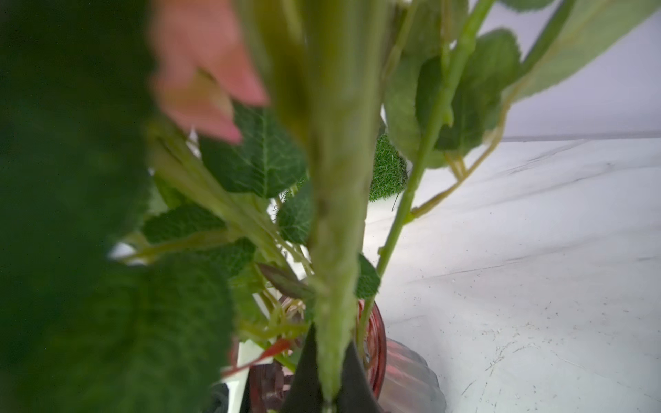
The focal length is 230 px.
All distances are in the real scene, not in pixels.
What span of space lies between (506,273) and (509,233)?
0.060 metres

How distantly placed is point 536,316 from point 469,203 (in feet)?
0.580

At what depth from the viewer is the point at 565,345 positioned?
0.247 meters

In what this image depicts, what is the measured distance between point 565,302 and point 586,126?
0.952ft

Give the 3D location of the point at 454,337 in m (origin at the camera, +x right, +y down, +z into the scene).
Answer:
(0.165, 0.161, 0.296)

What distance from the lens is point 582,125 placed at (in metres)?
0.379

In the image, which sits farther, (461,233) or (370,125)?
(461,233)

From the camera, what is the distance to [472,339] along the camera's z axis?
0.286 m

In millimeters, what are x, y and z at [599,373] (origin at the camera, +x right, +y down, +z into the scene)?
(266, 155, 225)

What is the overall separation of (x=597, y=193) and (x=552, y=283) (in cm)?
14.4

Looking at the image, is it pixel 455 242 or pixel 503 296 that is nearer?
pixel 503 296

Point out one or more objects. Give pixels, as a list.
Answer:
- thick green stem (336, 232)

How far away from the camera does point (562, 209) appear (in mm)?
325

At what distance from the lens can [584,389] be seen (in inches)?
8.80

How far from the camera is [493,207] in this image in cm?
37.4

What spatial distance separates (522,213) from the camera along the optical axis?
0.347 m

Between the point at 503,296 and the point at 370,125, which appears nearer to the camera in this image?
the point at 370,125

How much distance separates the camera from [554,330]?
0.257 metres
